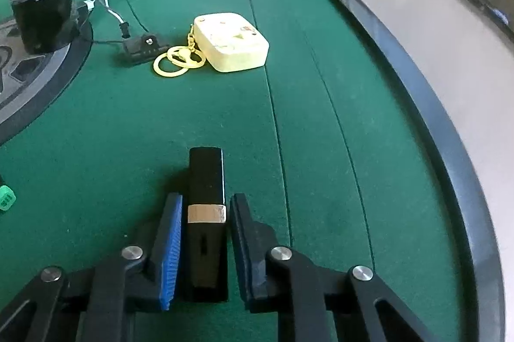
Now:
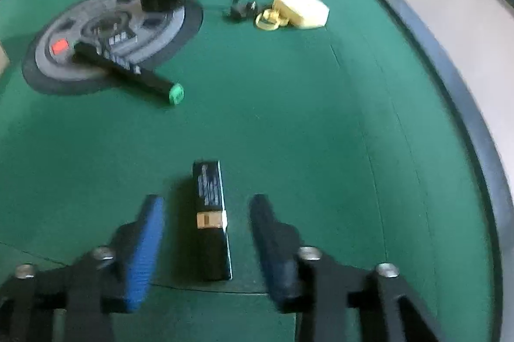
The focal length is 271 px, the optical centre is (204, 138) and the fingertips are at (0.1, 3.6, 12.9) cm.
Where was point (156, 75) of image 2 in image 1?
out of view
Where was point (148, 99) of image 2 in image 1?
out of view
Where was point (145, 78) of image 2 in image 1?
out of view
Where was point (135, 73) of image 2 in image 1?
out of view
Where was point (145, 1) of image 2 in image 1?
[24, 36]
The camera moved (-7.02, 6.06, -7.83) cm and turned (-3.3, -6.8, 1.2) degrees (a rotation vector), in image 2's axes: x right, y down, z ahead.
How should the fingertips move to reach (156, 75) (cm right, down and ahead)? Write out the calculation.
Match in image 1: out of view, so can't triangulate
Depth by eye ~ 20.9 cm
Right of the camera ~ -3.8 cm
Down from the camera ~ -5.0 cm
From the fingertips = (right, down, depth) - fingertips = (-3.8, -5.0, 20.9) - (0.1, 3.6, 12.9) = (-3.9, -8.6, 8.0) cm
Between the fingers? no
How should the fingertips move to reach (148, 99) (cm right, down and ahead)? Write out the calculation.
Match in image 1: out of view, so can't triangulate
Depth by eye ~ 21.2 cm
Right of the camera = (x - centre x) * depth / focal length = (148 - 204) * 21.2 / 271 = -4.4 cm
Down from the camera = (y - centre y) * depth / focal length = (99 - 138) * 21.2 / 271 = -3.1 cm
From the fingertips = (right, down, depth) - fingertips = (-4.4, -3.1, 21.2) - (0.1, 3.6, 12.9) = (-4.5, -6.7, 8.3) cm
Between the fingers? no
